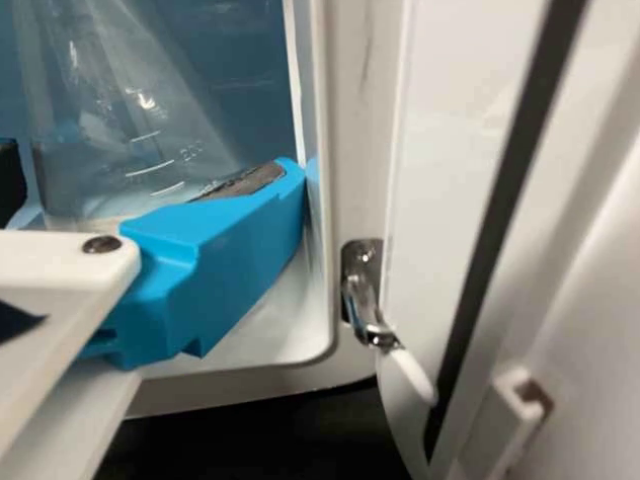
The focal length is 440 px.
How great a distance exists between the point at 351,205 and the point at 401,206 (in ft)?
0.061

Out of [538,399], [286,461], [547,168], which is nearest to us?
[547,168]

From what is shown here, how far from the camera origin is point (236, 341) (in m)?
0.152

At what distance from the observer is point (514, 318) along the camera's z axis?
0.218 ft

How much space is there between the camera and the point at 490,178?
62 mm

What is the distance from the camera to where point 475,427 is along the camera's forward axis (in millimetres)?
87

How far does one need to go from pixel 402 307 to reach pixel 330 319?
3.7cm

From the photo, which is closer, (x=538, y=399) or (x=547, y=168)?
(x=547, y=168)

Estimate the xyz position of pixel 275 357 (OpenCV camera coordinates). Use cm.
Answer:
(-1.5, 3.9, 14.7)

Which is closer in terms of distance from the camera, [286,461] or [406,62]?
[406,62]

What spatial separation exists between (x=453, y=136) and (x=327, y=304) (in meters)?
0.074

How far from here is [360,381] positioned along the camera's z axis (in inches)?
6.56

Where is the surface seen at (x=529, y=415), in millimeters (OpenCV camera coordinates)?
(34, 28, 72)

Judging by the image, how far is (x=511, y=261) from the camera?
62mm

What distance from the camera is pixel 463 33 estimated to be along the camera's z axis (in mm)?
59

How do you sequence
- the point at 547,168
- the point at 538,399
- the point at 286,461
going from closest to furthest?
1. the point at 547,168
2. the point at 538,399
3. the point at 286,461

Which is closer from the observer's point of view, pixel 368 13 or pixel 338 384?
pixel 368 13

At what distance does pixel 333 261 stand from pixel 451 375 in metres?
0.042

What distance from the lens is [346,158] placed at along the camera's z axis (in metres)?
0.096

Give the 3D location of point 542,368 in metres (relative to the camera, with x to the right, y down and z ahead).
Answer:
(0.036, 0.021, 0.072)

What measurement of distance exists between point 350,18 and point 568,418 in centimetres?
7.5

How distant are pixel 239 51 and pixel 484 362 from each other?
0.809 feet

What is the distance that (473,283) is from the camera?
73mm
